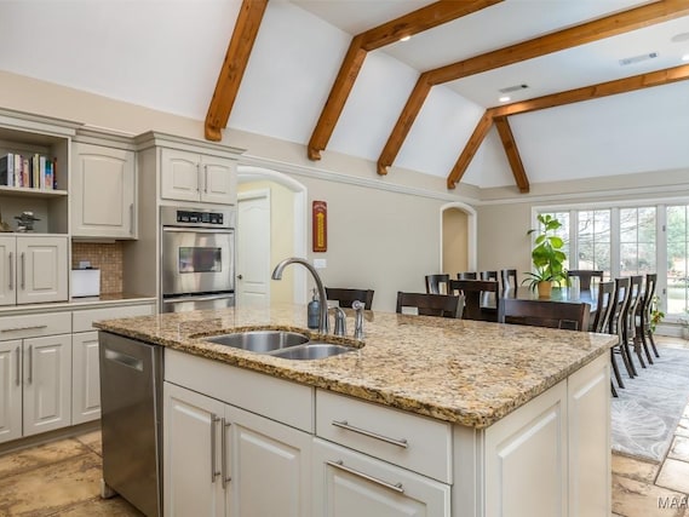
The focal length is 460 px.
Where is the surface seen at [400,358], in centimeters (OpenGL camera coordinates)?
(19, -34, -156)

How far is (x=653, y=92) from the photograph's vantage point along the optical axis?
20.4 ft

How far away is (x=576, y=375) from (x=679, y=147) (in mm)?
6827

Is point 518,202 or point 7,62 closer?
point 7,62

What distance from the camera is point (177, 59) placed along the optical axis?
13.0 feet

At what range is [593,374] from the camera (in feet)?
5.82

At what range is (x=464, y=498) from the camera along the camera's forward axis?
1.06m

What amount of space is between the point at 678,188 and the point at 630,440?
539cm

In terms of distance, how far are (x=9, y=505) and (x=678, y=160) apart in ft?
28.0

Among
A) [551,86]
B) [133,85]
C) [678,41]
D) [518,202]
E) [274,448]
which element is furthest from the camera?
[518,202]

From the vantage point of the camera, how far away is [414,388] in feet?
3.94

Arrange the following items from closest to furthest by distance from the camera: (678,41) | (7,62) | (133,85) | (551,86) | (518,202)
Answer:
(7,62), (133,85), (678,41), (551,86), (518,202)

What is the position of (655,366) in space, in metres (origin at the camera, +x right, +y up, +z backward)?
(3.44, -1.19, -5.08)

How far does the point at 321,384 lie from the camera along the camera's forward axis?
131 centimetres

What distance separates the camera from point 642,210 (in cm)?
733

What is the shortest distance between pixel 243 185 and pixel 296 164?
4.85ft

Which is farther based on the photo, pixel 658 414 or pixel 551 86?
pixel 551 86

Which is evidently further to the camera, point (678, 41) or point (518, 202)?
point (518, 202)

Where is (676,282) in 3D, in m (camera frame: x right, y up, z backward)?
(5.10, -0.37, -7.06)

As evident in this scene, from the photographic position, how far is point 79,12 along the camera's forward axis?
3.35 meters

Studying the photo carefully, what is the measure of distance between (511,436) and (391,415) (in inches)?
12.7

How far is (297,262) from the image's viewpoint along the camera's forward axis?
7.02ft

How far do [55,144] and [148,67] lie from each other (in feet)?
3.25
